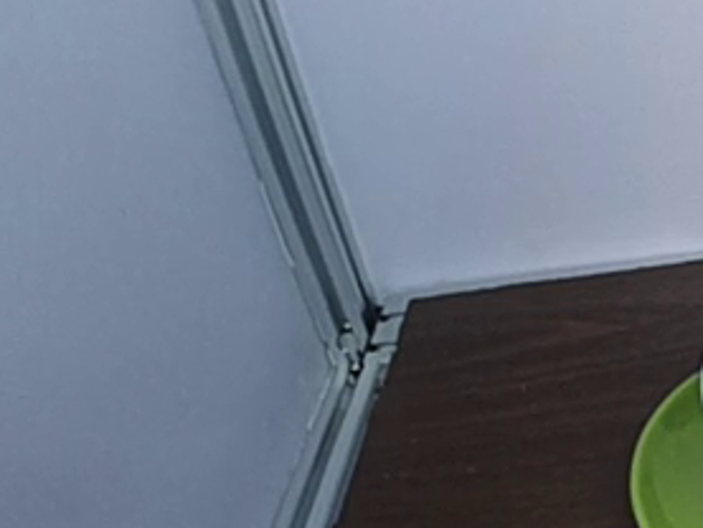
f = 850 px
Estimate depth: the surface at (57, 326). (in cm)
30.0 centimeters from the camera.
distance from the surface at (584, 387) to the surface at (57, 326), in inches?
About 8.9 inches.
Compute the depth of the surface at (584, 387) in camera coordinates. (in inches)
Looks like 14.5 inches.
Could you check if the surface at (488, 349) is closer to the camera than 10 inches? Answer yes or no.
No.
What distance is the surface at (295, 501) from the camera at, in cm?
Around 38.7 centimeters.
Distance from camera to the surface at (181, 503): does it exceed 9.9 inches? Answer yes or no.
Yes.
